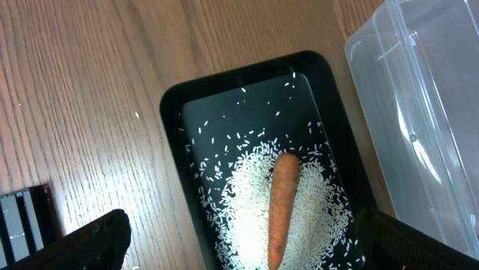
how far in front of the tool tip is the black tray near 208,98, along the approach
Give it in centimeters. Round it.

20 cm.

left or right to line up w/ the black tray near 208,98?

Left.

